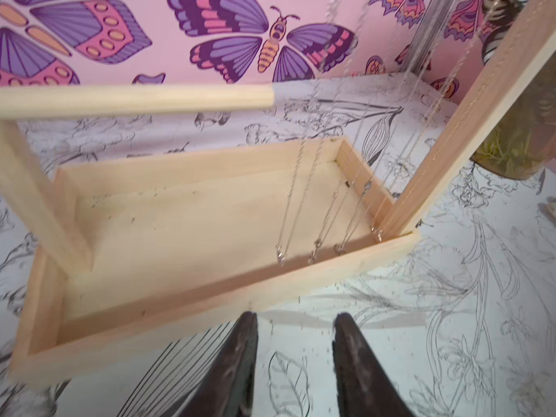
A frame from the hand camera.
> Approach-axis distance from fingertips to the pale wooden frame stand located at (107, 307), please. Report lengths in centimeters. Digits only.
7.2
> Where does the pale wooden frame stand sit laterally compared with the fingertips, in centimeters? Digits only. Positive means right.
-13.8
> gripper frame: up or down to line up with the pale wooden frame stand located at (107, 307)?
down
